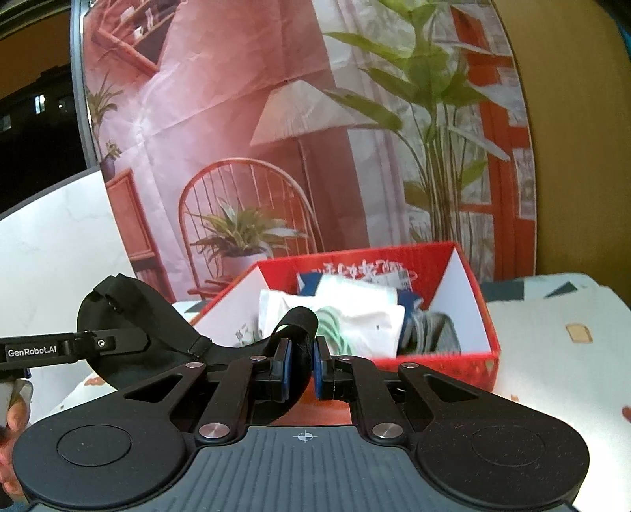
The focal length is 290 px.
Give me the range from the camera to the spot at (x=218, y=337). Roughly 35.1 centimeters
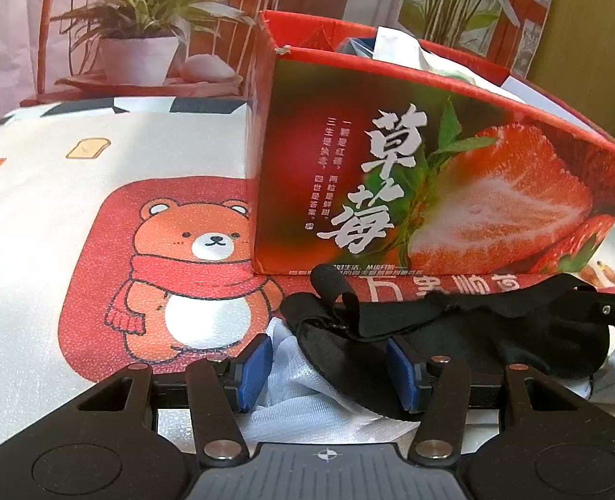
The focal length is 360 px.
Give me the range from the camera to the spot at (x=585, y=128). Roughly 23.8 centimeters
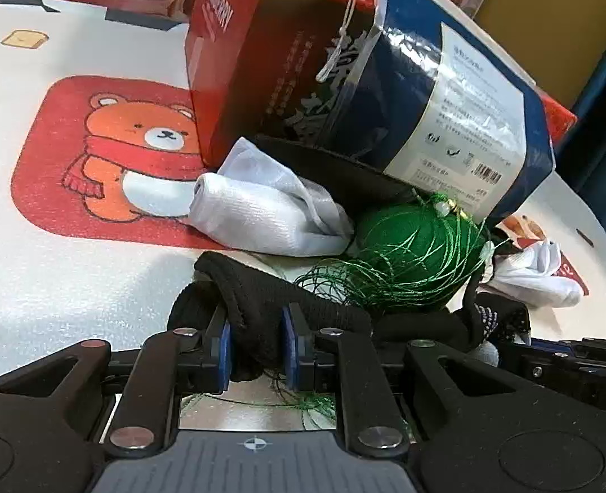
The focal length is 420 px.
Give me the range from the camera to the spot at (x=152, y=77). Roughly 31.0 centimeters
